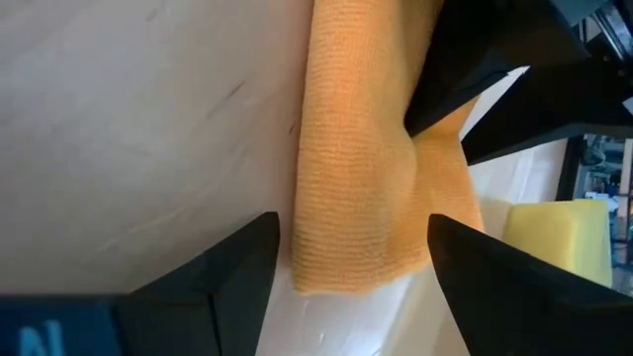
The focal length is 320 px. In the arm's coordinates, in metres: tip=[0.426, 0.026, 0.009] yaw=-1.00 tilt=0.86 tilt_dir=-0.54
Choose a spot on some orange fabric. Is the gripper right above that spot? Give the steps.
Orange fabric: pixel (355, 178)
Going straight down, the gripper lands at: (337, 231)
Offset right in the picture ≈ 0.006 m
Offset up in the picture ≈ 0.019 m
Picture right, in the arm's axes = (cos(yaw), sin(yaw)) = (cos(-1.00), sin(-1.00)) = (0.540, -0.841)
Picture up, in the arm's axes = (-sin(yaw), cos(yaw)) = (0.841, 0.540)
Move = offset right × picture right + offset up × picture up = 0.006 × (0.540, -0.841) + 0.019 × (0.841, 0.540) = (0.019, 0.005) m
Goal = tip + move = (0.426, 0.026) + (0.019, 0.005) = (0.445, 0.031) m
Distance to move = √(0.019² + 0.005²) = 0.01965 m
Lined up (within 0.02 m)? 0.01965 < 0.02, so yes
